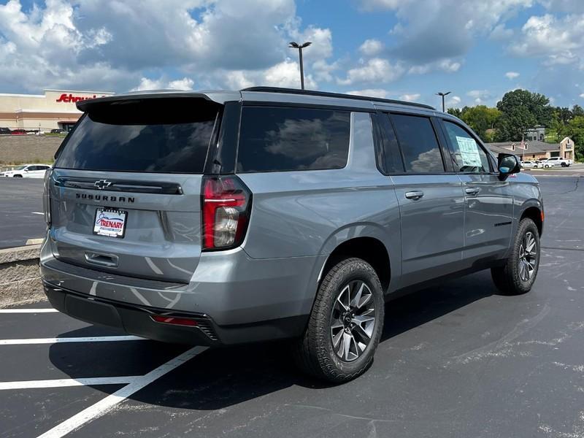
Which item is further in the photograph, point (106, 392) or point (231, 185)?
point (106, 392)

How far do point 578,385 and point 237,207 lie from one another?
258 cm

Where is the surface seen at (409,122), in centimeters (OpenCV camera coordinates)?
(100, -82, 469)

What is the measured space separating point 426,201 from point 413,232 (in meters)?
0.31

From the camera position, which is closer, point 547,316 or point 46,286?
point 46,286

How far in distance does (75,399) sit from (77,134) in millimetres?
1804

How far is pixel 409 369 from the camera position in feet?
13.2

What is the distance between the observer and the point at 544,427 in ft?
10.3

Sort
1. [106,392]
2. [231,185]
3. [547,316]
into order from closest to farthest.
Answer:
[231,185] < [106,392] < [547,316]

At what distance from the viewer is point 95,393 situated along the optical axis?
368cm

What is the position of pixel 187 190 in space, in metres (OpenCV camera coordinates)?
(-0.58, -0.16, 3.08)

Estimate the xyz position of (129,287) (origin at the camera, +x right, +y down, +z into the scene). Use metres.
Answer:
(-0.94, 0.40, 3.19)

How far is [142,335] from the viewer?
3.26 m

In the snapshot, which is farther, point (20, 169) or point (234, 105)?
point (20, 169)

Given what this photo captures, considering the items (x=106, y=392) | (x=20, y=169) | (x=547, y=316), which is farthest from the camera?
(x=20, y=169)

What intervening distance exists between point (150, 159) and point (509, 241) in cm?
391

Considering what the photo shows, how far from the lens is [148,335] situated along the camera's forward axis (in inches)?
127

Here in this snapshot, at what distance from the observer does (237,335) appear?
317cm

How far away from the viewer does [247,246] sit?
3100 millimetres

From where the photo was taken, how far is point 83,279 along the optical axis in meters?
3.42

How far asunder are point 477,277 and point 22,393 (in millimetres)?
5381

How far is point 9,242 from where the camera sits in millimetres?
7738

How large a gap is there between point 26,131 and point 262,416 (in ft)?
277
